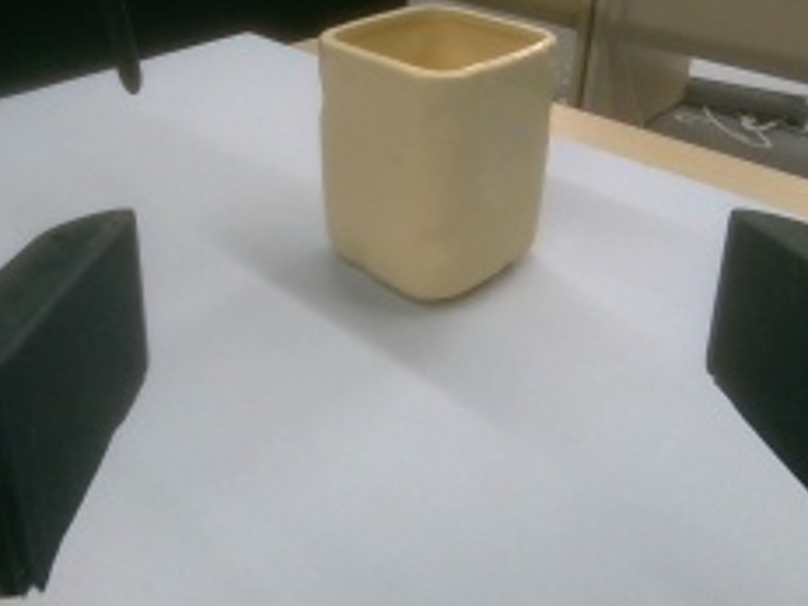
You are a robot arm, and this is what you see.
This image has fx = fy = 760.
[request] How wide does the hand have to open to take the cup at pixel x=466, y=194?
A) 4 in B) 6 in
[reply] A) 4 in
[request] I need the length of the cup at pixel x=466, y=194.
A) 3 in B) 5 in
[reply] B) 5 in
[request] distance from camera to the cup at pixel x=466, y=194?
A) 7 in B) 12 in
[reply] B) 12 in
